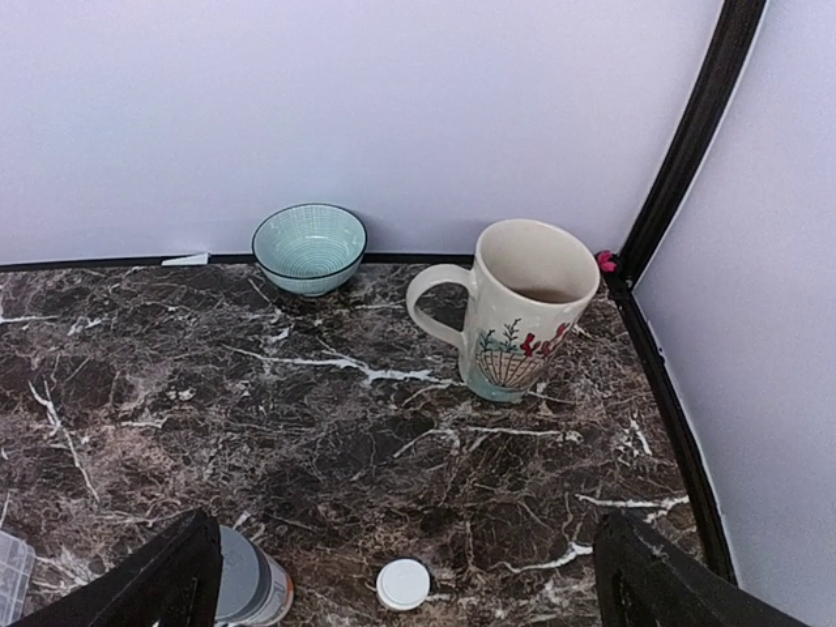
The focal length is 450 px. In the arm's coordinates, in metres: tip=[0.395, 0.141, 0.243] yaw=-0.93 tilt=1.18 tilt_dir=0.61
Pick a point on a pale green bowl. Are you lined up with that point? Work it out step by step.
Pale green bowl: pixel (308, 247)
Where the gripper would land if it went straight down: (380, 612)
Error right in the image: about -0.087 m
Error up in the image: about 0.330 m
Image right, in the arm's axes = (cos(yaw), sin(yaw)) = (cos(-0.93), sin(-0.93)) = (0.598, -0.802)
Image up, in the arm's axes = (-sin(yaw), cos(yaw)) = (0.802, 0.598)
Move = error right * image right + error up * image up = -0.087 * (0.598, -0.802) + 0.330 * (0.802, 0.598) = (0.213, 0.267) m
New position = tip + move = (0.395, 0.141) + (0.213, 0.267) = (0.608, 0.408) m
Distance to move = sqrt(0.213^2 + 0.267^2) = 0.342 m
Lined up (within 0.02 m)? 0.342 >= 0.02, so no
